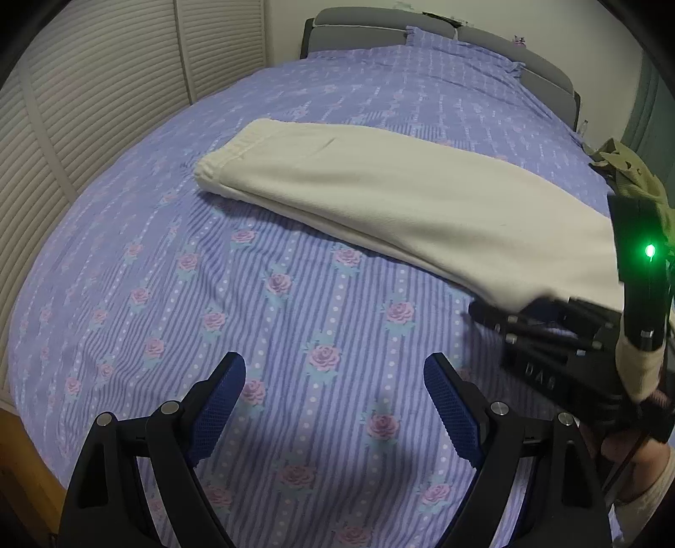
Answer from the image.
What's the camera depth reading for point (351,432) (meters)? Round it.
0.15 m
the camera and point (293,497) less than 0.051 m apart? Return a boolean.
false
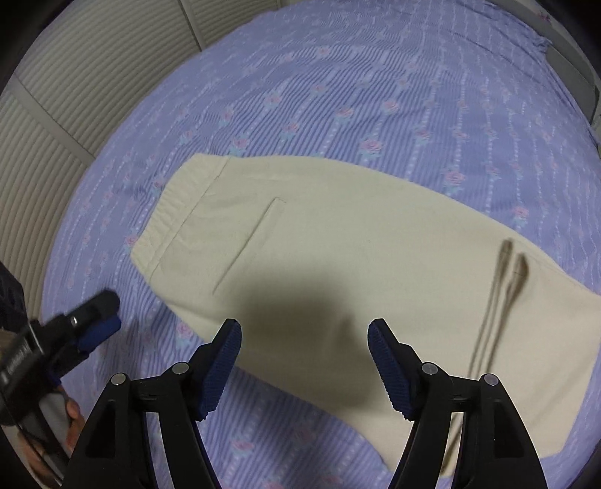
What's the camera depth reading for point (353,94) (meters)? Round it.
0.26 m
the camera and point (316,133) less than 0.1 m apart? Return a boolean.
false
